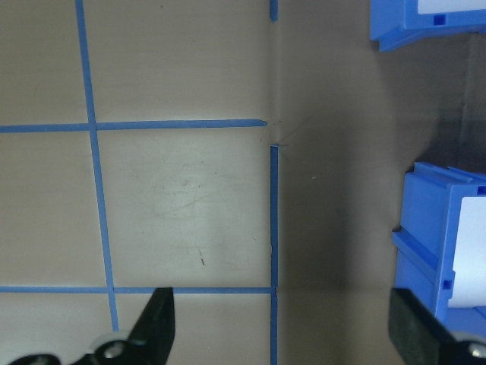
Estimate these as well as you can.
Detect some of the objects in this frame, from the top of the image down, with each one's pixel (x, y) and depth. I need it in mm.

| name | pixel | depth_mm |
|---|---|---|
| blue plastic bin | [395, 23] | 344 |
| blue plastic bin | [425, 242] | 409 |

